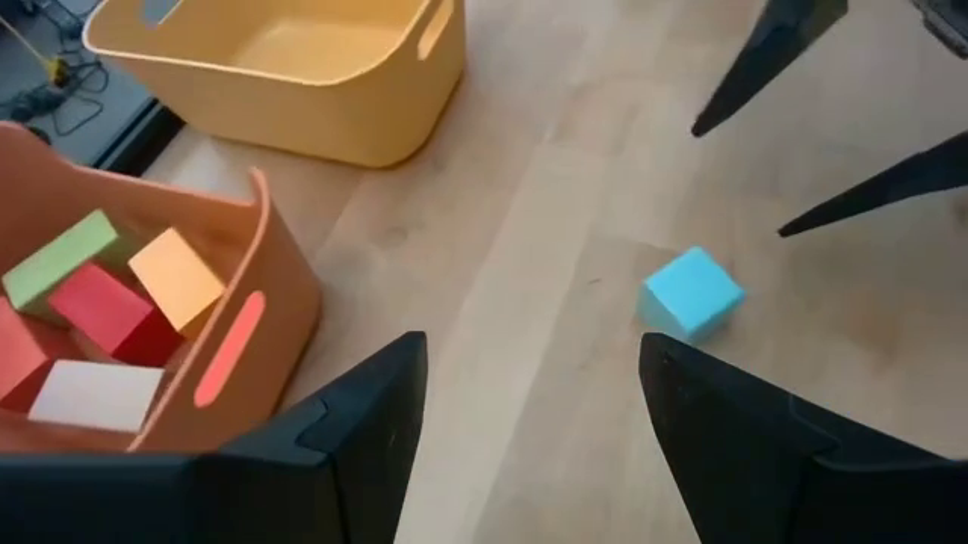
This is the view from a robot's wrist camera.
[request] Given the gripper's current pointing direction, how far ahead of the fingertips is the orange bin @ (259, 304)?
[reply] 3.5 inches
[request] Do you need to move left to be aligned with the orange bin @ (259, 304)?
[reply] Yes
